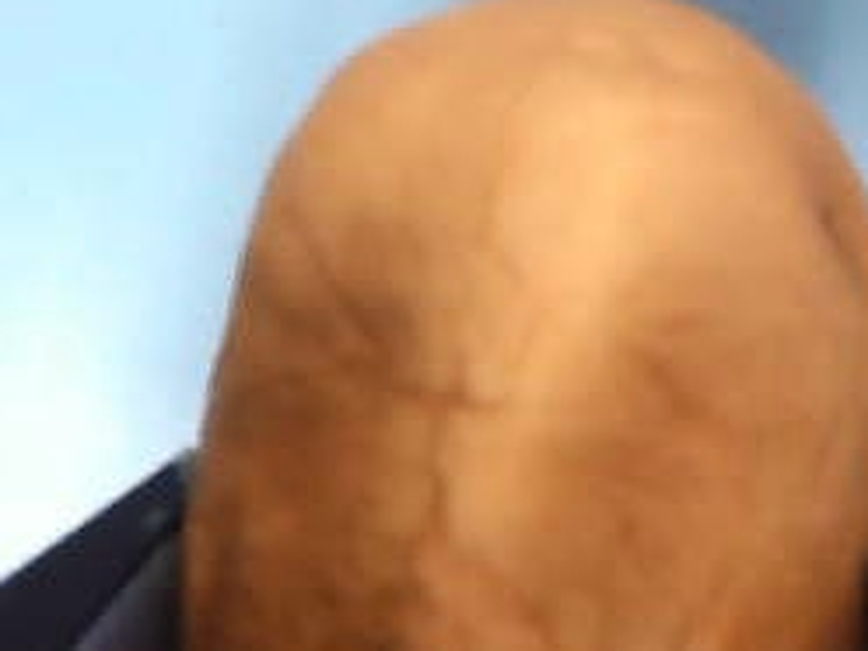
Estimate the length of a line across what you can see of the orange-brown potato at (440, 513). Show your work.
Physical size ≈ 4.7 cm
Edges: (197, 480), (862, 572)
Apparent size = √((862 − 197)² + (572 − 480)²) = 671 px
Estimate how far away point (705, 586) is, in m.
0.101
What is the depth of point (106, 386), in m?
0.158
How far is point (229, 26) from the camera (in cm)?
15.3
